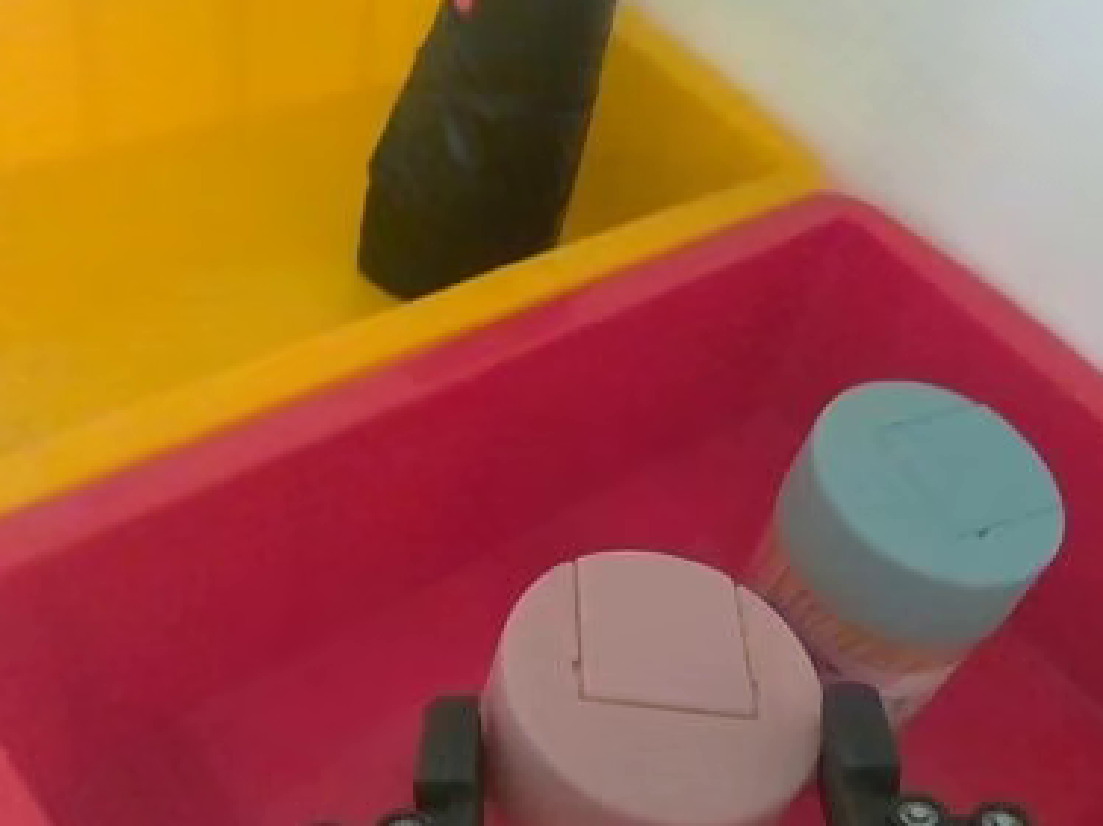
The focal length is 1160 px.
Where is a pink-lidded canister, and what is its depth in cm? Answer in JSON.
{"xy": [650, 697], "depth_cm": 16.4}
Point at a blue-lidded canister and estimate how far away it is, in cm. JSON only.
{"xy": [918, 520], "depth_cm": 20.1}
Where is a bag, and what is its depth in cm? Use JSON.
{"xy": [479, 148], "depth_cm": 28.3}
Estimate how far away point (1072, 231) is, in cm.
26.6
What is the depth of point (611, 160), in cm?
33.1
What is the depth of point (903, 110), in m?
0.28
